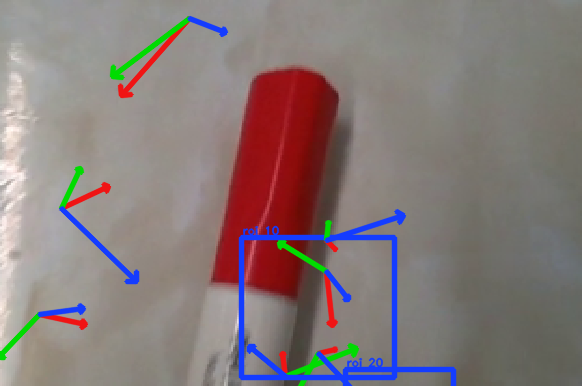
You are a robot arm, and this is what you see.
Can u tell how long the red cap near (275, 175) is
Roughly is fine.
4 cm
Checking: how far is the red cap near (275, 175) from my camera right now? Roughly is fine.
10 cm
